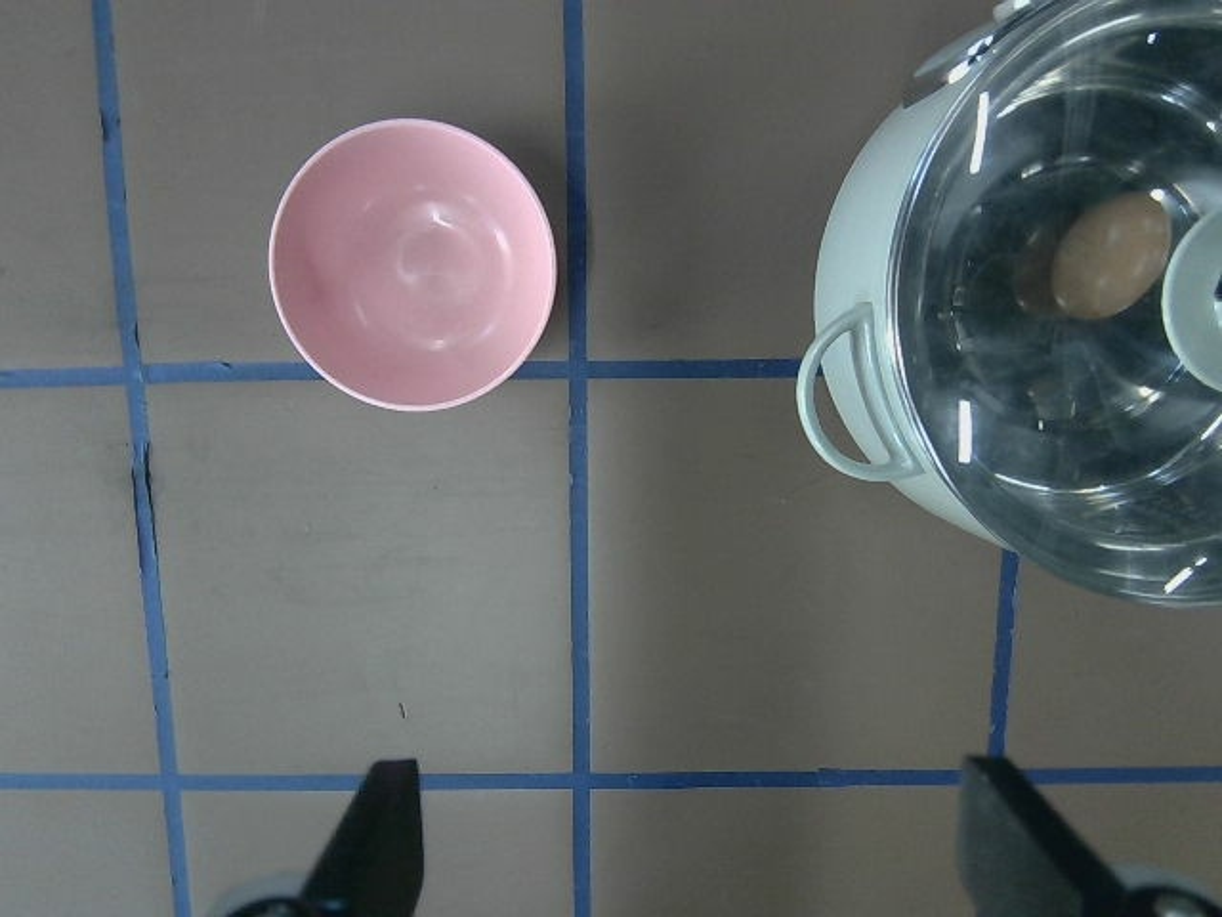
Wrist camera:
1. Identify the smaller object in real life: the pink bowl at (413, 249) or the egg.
egg
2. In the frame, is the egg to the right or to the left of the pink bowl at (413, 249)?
right
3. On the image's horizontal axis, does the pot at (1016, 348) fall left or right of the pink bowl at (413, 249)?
right
